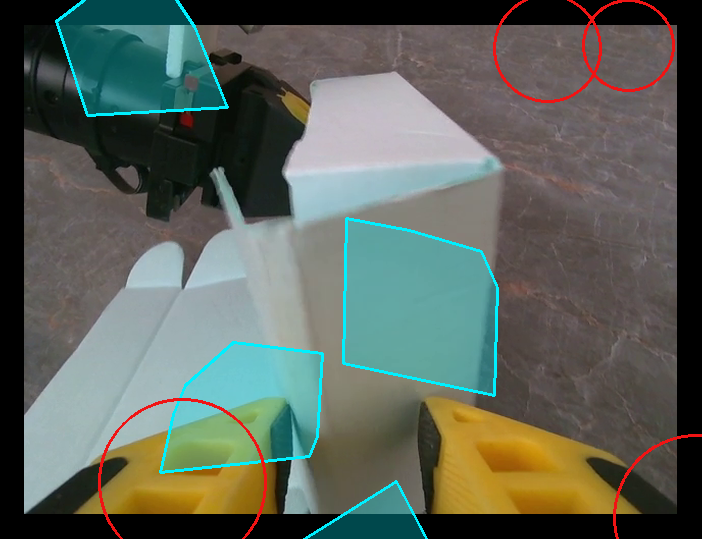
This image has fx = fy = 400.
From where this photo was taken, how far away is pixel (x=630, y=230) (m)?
0.265

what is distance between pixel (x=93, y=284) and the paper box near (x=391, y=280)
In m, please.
0.309

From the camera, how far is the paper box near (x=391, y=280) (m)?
0.080

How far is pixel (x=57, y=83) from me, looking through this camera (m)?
0.168

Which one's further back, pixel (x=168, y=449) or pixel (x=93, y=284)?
pixel (x=93, y=284)

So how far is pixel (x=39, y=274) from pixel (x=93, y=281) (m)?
0.055

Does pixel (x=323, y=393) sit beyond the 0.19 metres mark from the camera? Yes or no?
No

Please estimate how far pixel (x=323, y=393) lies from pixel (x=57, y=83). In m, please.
0.179

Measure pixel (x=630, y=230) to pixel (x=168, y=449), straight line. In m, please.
0.298

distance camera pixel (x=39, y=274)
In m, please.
0.321

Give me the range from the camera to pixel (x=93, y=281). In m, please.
0.309

